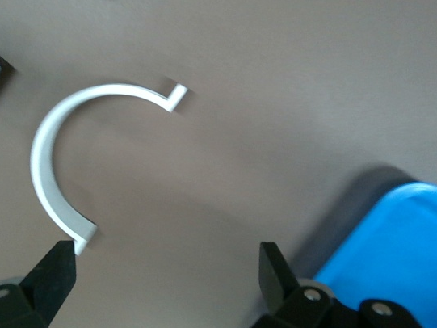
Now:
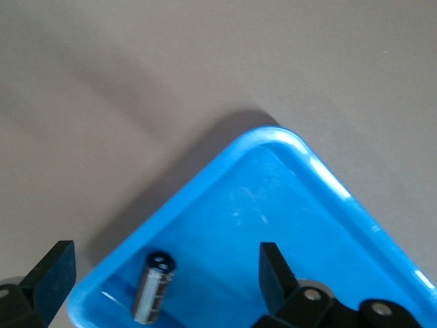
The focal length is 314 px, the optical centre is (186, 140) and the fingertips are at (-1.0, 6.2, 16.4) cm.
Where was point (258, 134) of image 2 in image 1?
[402, 190]
